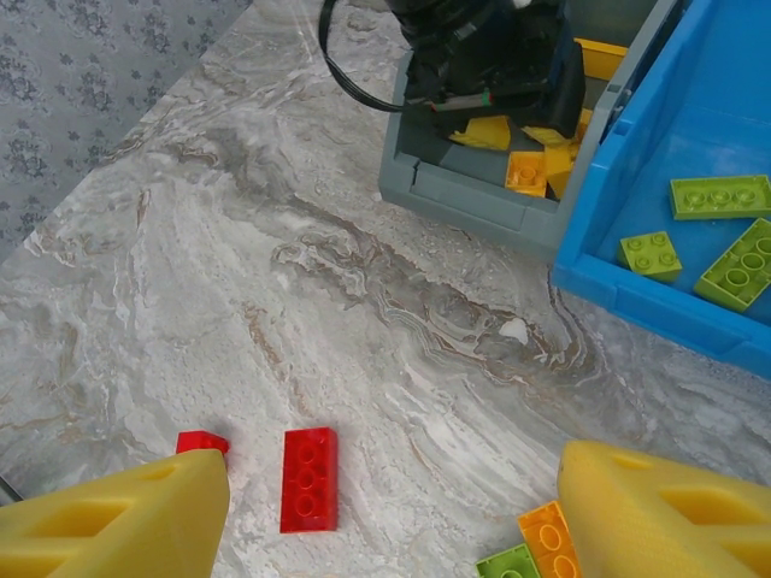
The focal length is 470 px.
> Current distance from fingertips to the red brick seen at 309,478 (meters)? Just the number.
0.237
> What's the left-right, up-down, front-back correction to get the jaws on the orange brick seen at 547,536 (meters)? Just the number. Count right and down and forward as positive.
(0.088, 0.162, 0.106)
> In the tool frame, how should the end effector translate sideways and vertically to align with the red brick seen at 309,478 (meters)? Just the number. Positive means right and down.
(-0.052, 0.171)
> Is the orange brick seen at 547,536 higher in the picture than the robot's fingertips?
no
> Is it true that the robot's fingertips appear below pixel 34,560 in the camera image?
no
